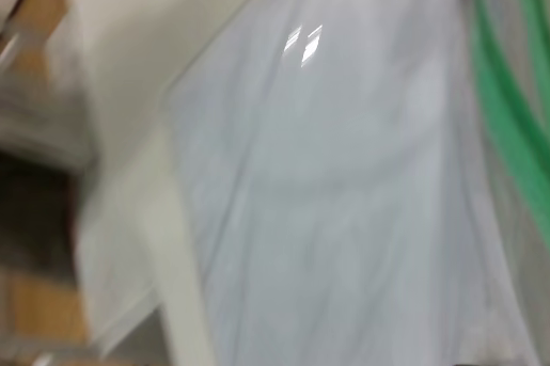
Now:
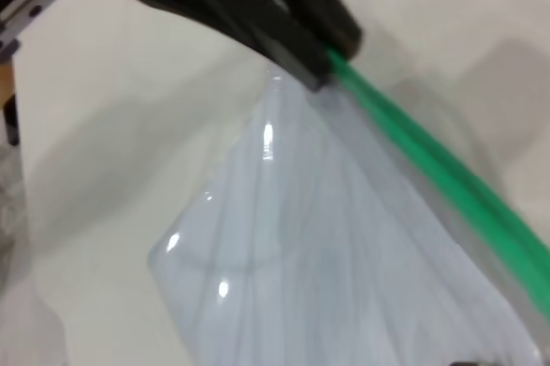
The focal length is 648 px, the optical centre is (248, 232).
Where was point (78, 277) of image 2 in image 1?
[158, 198]
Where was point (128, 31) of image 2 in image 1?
out of view
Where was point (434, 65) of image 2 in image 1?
out of view
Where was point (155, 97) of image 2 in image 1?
out of view
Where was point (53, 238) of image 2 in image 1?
[125, 154]
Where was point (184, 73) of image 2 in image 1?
out of view
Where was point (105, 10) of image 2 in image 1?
out of view
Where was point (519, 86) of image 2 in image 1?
out of view
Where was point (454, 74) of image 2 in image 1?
out of view
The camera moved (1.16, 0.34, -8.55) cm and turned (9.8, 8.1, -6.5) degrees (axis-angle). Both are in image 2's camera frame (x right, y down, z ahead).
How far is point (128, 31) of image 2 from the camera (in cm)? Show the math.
Match in image 1: out of view, so can't triangulate
Depth ≈ 53.7 cm
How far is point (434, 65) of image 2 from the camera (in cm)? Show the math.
Match in image 1: out of view, so can't triangulate
Depth ≈ 34.2 cm
